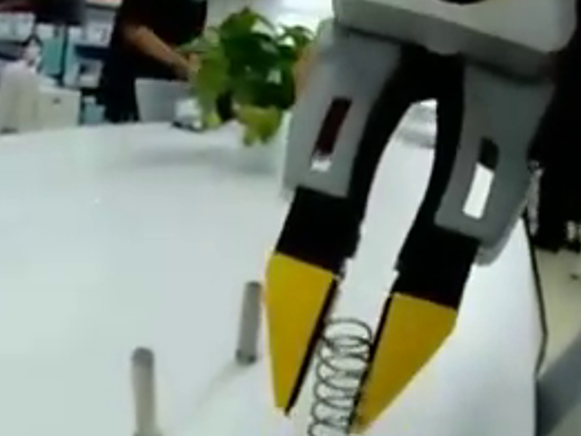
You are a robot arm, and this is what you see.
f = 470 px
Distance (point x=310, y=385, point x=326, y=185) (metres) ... 0.18
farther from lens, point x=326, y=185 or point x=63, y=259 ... point x=63, y=259
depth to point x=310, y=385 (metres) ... 0.28
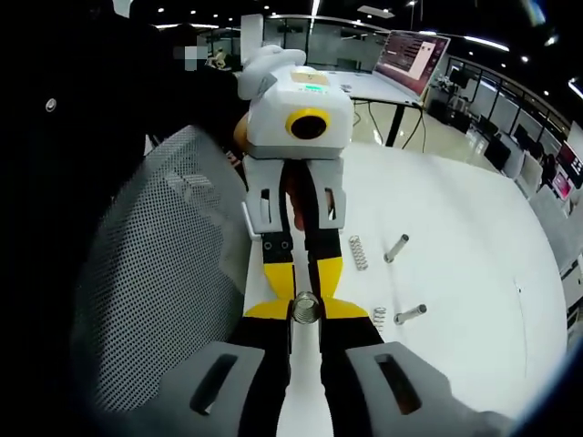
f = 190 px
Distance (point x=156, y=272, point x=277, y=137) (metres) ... 0.17
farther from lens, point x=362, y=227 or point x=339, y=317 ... point x=362, y=227
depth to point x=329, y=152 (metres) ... 0.14
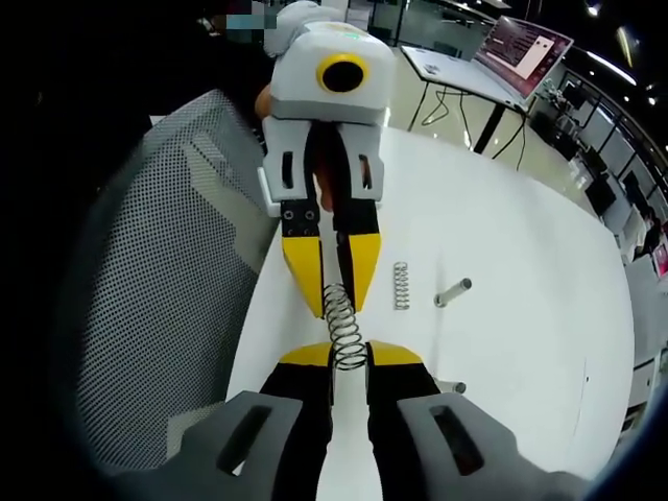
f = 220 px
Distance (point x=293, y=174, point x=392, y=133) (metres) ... 0.36
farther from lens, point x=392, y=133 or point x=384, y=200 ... point x=392, y=133
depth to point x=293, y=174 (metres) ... 0.12
